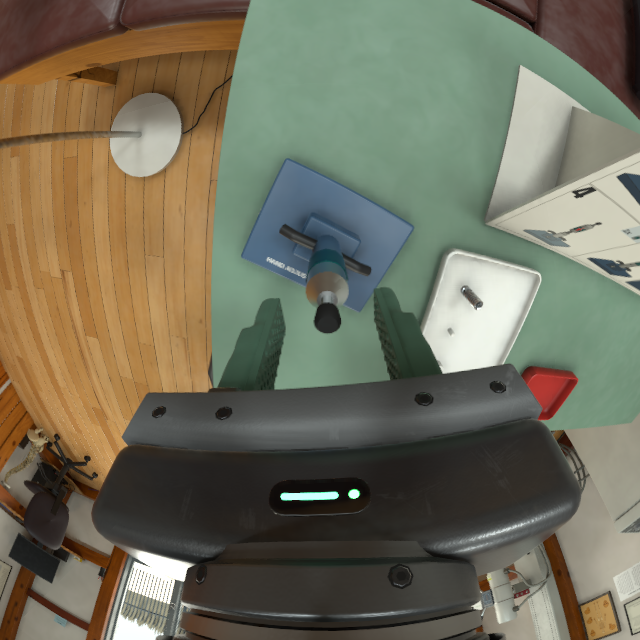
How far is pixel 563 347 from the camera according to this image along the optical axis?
0.365 meters

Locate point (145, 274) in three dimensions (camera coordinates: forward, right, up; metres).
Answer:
(1.169, -0.771, 0.201)

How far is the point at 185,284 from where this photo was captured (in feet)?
3.919

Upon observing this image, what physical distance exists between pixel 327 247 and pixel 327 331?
3.58 inches

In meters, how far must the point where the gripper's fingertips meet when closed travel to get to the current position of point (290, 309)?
0.180

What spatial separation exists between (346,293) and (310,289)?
0.022 m

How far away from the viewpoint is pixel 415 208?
279mm

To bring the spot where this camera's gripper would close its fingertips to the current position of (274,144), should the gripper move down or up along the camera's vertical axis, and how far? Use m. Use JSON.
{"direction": "up", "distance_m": 0.160}

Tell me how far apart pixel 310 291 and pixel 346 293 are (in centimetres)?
2.2

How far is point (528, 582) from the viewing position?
4.218ft

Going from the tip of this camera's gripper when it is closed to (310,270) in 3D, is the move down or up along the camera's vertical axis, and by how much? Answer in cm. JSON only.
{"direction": "up", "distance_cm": 2.6}

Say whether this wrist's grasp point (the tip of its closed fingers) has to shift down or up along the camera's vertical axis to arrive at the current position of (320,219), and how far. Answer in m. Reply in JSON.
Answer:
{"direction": "up", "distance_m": 0.081}

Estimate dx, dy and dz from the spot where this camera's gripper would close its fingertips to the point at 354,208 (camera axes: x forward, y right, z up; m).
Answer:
(0.103, 0.028, 0.098)

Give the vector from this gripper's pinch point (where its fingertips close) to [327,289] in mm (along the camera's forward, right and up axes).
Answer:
(5, 0, 11)

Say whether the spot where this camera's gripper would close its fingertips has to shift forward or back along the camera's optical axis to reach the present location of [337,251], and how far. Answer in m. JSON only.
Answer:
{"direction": "forward", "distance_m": 0.055}

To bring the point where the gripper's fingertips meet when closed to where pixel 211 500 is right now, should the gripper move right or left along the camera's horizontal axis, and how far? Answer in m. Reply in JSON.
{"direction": "left", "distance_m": 0.026}

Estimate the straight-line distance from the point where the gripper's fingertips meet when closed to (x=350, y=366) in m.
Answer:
0.229

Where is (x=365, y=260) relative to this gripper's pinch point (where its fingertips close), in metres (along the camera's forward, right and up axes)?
(0.129, 0.041, 0.053)

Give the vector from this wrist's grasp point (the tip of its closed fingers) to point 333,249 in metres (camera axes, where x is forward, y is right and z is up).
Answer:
(0.054, 0.005, 0.046)

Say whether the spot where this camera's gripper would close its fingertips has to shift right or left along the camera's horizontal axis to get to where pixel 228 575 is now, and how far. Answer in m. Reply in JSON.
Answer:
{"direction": "left", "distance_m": 0.018}
